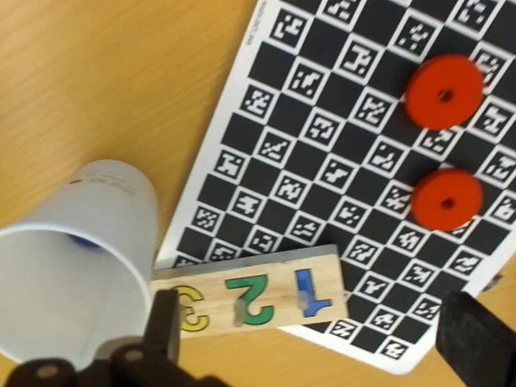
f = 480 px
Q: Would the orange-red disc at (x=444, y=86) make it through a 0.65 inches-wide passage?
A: no
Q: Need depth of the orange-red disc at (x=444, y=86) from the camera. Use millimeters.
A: Roughly 243 millimeters.
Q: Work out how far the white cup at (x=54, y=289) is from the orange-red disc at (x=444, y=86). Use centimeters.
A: Around 23.6 centimeters, point to point.
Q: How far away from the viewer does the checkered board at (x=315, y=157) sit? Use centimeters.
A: It's roughly 28.0 centimeters from the lens.
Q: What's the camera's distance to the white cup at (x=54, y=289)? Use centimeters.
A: Roughly 27.9 centimeters.
